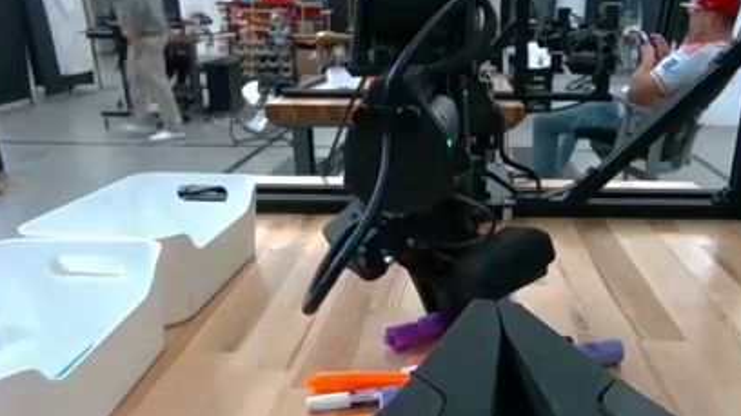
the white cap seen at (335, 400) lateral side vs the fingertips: left
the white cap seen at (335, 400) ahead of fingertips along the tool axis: 0.234 m
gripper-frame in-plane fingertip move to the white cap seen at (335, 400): 0.088 m left / 0.184 m down
